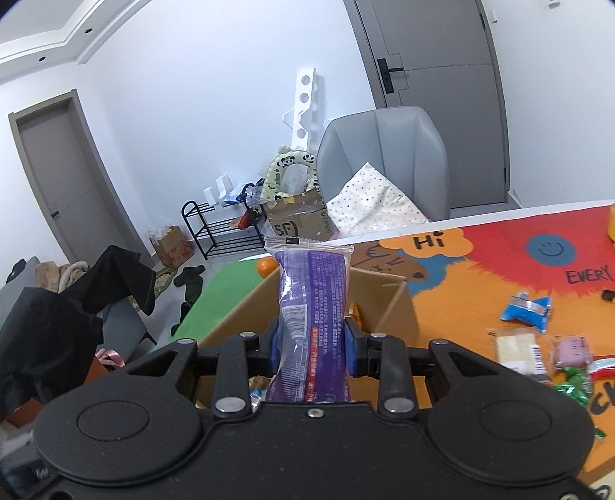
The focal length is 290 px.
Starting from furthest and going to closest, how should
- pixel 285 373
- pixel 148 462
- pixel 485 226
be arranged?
pixel 485 226
pixel 285 373
pixel 148 462

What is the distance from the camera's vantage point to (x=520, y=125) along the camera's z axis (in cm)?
128.3

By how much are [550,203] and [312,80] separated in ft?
5.139

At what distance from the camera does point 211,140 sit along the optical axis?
1.982 metres

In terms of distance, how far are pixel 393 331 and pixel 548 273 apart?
0.286 m

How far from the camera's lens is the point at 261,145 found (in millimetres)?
1948

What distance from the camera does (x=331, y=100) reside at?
5.554ft

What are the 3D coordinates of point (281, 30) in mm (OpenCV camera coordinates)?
(-222, -1452, 1453)

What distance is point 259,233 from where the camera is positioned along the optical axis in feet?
7.111

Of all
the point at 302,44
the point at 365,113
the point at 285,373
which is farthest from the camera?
the point at 302,44

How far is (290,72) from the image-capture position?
161.9 centimetres

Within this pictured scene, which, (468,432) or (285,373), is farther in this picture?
(285,373)

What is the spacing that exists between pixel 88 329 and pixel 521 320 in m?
0.935

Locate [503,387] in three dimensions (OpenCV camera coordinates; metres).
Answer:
(0.048, 0.034, 0.056)

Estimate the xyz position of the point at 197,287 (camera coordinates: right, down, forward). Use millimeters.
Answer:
(-870, 250, 1996)

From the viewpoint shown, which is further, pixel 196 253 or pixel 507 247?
pixel 196 253

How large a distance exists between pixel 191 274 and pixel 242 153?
1.023 m

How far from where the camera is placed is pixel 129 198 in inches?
95.04

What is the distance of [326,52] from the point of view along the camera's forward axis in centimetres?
150.4

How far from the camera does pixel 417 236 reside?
0.507 m

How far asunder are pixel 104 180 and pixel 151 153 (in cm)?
60.9

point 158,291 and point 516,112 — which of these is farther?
point 158,291

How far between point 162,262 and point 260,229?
1.136 meters
